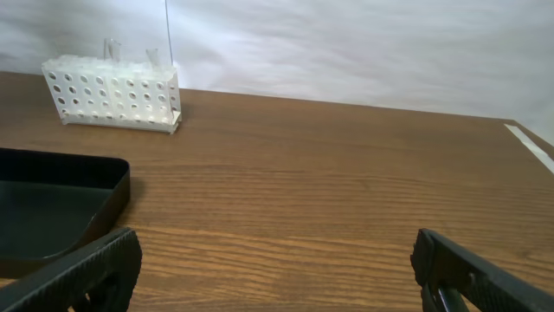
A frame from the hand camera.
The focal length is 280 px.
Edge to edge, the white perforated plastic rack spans 97 mm.
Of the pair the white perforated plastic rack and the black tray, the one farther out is the white perforated plastic rack.
